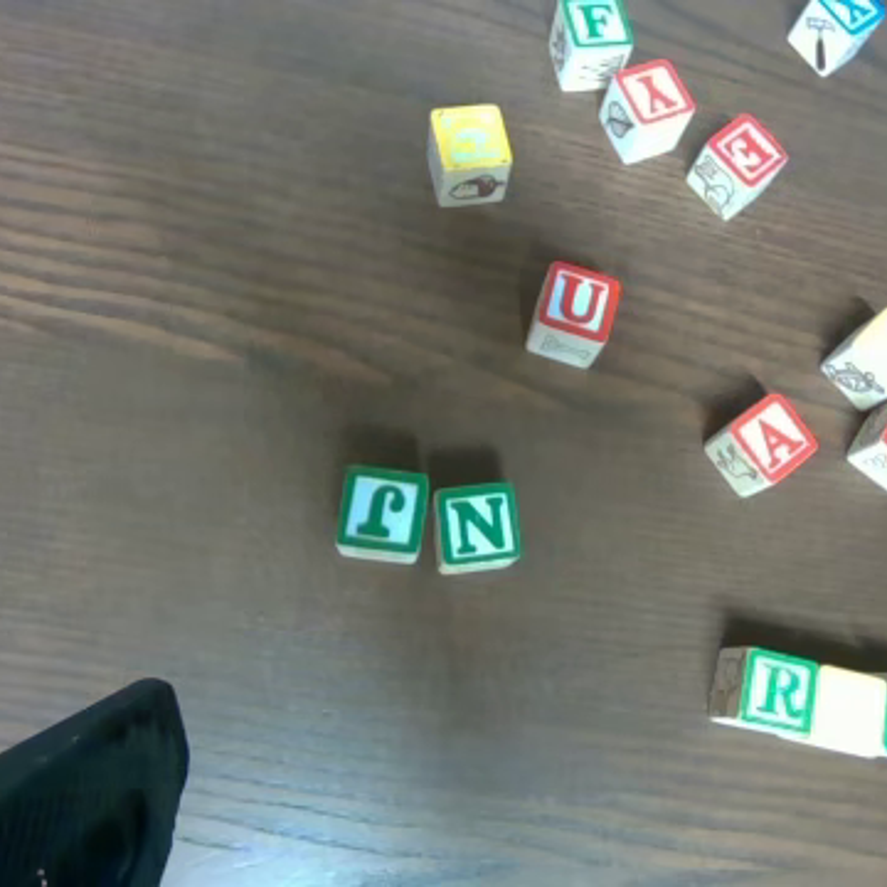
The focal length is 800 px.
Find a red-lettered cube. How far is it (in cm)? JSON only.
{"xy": [577, 304], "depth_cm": 32.9}
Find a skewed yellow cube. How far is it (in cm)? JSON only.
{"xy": [469, 144], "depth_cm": 33.9}
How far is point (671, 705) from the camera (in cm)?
32.6
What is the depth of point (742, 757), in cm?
32.6
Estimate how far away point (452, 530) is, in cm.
29.6
